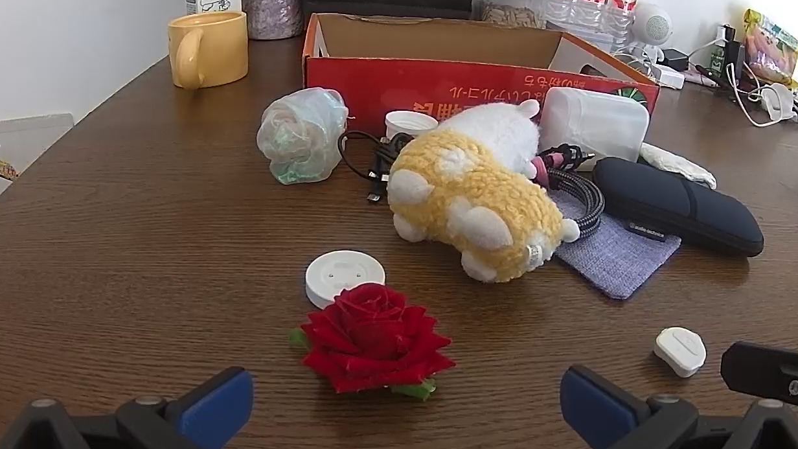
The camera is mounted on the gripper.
<question>When the cardboard box at (436,68) is moved over to the red rose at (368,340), does it end up farther from the camera or closer to it?</question>
<answer>closer</answer>
<question>Suppose the cardboard box at (436,68) doesn't move. Would the yellow-and-white plush toy have to travel farther from the camera or closer to the camera to reach it?</question>
<answer>farther</answer>
<question>With an aperture of 4 centimeters, is the gripper too narrow for the red rose? Yes or no?</question>
<answer>yes</answer>
<question>Which direction on screen, down or up, brings the yellow-and-white plush toy to the cardboard box at (436,68)?</question>
<answer>up</answer>
